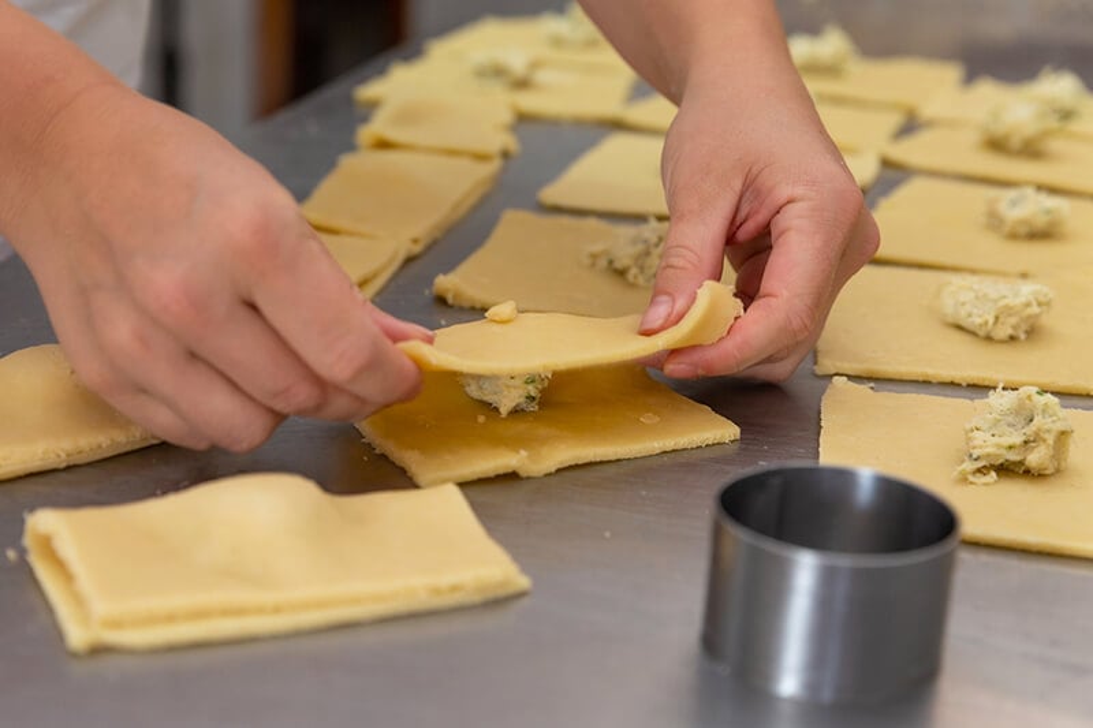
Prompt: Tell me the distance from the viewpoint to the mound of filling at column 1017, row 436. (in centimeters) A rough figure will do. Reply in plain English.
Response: Along the camera's viewing axis, the mound of filling at column 1017, row 436 is 70 cm out.

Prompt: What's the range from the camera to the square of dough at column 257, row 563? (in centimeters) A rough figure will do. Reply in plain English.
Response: The distance between the lens and the square of dough at column 257, row 563 is 62 cm.

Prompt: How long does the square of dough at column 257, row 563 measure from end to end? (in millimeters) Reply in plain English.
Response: Measured along its longest side, the square of dough at column 257, row 563 is about 127 mm.

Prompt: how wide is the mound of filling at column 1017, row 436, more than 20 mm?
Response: Yes

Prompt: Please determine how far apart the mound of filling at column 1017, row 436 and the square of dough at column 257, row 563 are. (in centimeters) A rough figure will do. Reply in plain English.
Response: The actual distance between the mound of filling at column 1017, row 436 and the square of dough at column 257, row 563 is close to 24 cm.

